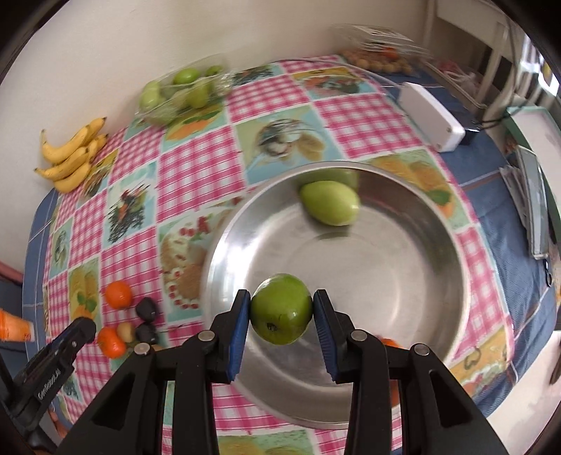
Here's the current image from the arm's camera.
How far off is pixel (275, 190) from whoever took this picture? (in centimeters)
19.2 centimeters.
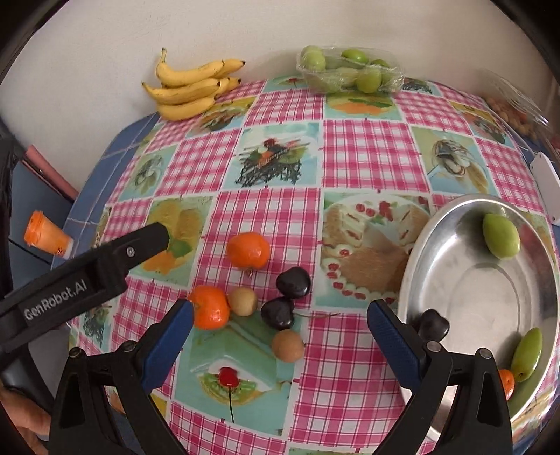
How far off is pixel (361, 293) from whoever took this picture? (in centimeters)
16.5 centimeters.
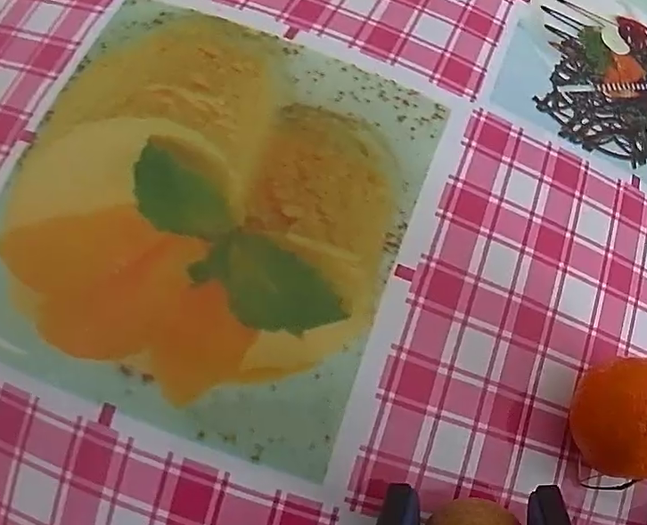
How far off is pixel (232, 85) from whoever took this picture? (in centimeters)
15.2 centimeters.
